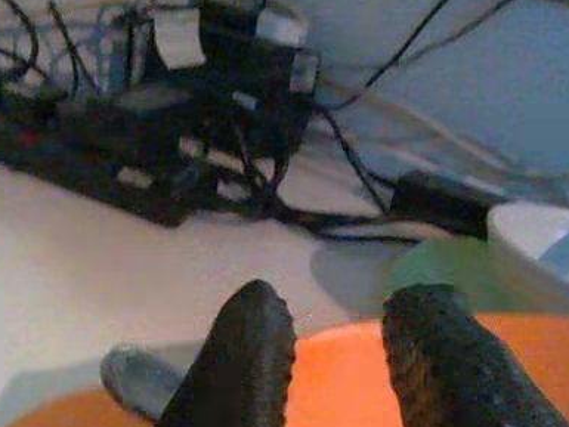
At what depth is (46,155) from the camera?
43.3 cm

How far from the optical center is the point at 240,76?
0.58 meters

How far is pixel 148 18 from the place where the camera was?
0.57 meters

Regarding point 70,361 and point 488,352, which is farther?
point 70,361

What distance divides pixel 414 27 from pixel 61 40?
0.35m

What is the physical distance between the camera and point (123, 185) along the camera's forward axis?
1.353 feet

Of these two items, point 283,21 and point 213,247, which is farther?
point 283,21

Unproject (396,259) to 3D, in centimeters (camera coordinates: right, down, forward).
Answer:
(8.1, 3.4, 43.3)

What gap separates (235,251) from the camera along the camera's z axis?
0.40m

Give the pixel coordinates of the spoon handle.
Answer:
[133,371]

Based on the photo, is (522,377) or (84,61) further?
(84,61)

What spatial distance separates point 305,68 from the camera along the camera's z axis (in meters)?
0.60

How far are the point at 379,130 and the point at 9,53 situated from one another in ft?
1.12

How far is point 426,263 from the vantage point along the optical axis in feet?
1.30

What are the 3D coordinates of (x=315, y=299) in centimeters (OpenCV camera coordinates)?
(1.9, 5.3, 36.2)

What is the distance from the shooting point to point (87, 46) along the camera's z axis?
661mm

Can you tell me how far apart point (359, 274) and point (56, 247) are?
194mm

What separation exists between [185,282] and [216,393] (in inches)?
11.13
